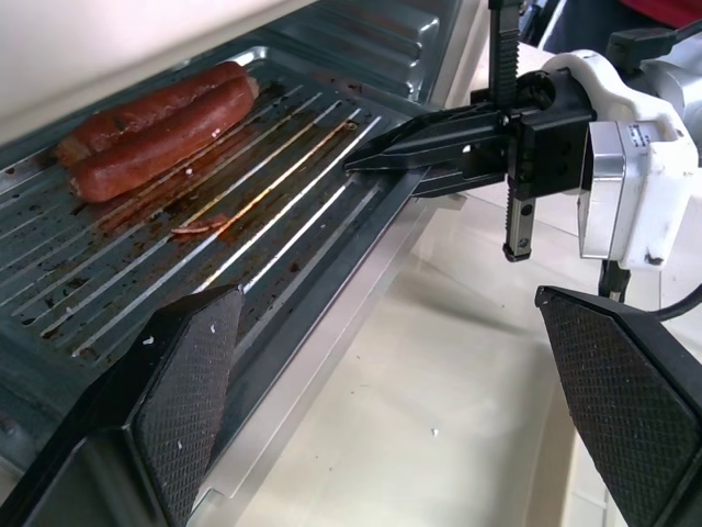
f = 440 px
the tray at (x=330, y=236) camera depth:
7 inches.
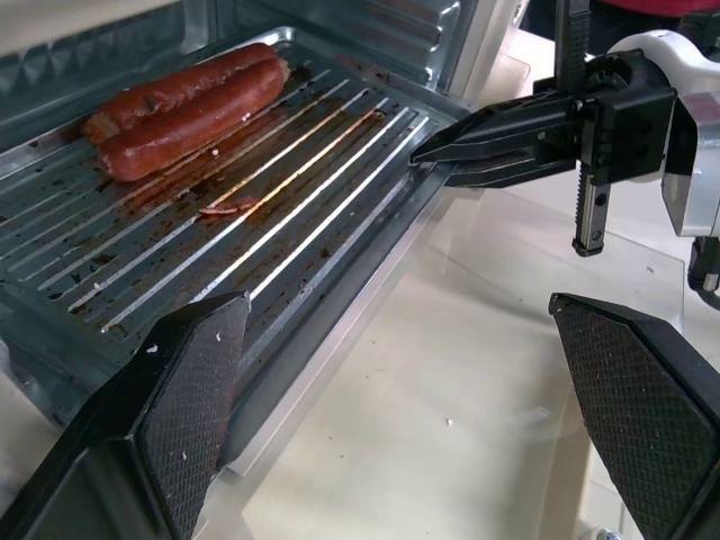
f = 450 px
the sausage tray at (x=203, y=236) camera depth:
7 inches.
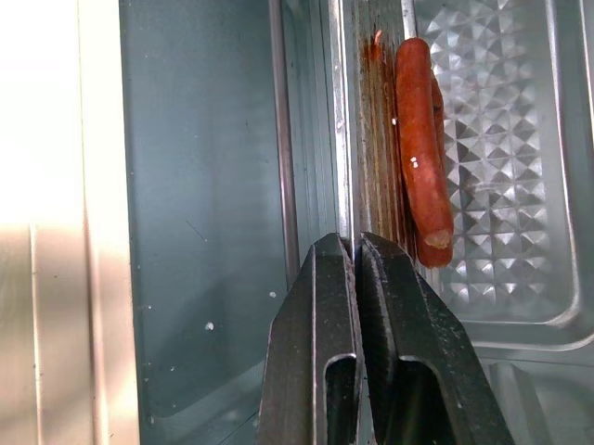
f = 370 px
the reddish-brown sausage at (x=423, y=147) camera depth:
5 inches.
